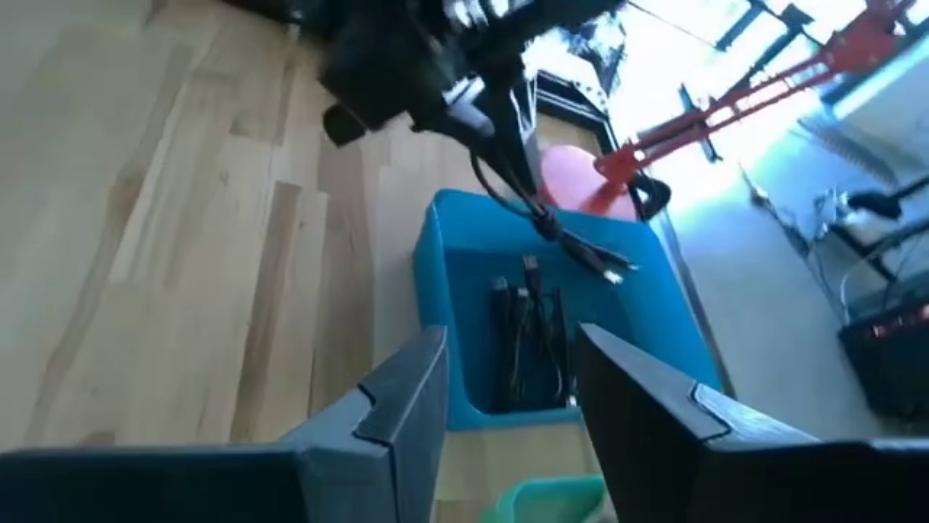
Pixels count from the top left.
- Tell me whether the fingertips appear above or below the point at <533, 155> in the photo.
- Below.
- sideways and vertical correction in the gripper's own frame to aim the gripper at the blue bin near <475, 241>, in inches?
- 0.4 in left and 3.3 in down.
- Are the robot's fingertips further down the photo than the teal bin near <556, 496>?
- No.
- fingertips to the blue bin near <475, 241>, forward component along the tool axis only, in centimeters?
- 33.2 cm.
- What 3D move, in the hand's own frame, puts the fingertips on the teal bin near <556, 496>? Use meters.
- 0.043 m right, 0.196 m down and 0.138 m forward.
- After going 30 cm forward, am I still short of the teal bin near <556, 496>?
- No.
